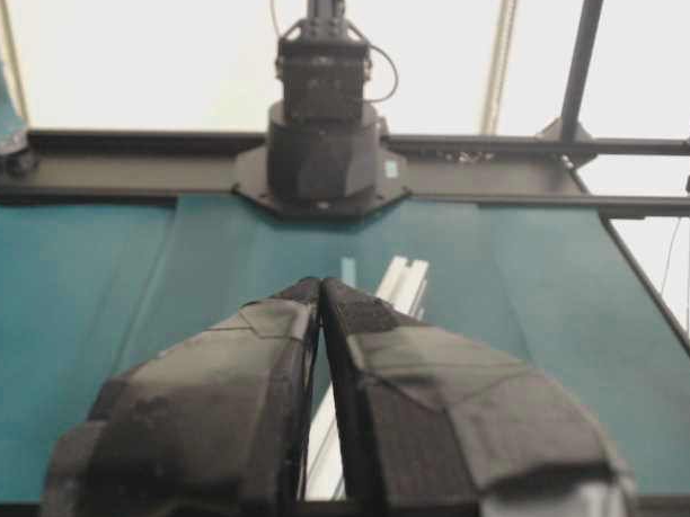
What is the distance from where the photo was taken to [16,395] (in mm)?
517

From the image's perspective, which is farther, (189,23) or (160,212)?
(189,23)

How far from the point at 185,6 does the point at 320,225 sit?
2.307 feet

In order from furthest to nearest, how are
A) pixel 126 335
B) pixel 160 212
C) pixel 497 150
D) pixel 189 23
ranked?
pixel 189 23
pixel 497 150
pixel 160 212
pixel 126 335

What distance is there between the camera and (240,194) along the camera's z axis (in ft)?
2.548

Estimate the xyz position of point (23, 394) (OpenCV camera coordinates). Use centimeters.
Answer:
(-23.5, 10.0, 51.9)

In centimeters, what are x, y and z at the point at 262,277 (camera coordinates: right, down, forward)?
(-7.5, 1.7, 64.6)

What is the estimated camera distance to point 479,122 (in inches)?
54.55

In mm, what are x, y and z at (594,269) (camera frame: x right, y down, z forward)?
(241, 11, 697)

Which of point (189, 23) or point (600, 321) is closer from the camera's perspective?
point (600, 321)

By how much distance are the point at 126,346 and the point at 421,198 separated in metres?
0.375

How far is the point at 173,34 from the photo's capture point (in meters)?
1.277

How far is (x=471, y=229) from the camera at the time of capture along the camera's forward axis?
0.741m

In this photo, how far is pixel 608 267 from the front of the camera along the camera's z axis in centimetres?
70.0

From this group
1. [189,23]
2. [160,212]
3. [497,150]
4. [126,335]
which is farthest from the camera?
[189,23]

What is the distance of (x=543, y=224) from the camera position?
30.72 inches

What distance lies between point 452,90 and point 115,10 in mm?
632

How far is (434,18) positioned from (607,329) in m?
0.840

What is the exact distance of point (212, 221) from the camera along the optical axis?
2.429 ft

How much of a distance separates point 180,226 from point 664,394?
1.539 ft

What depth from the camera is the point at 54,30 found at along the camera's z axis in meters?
1.300

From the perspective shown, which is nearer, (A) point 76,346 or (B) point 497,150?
(A) point 76,346

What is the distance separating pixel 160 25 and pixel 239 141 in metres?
0.487
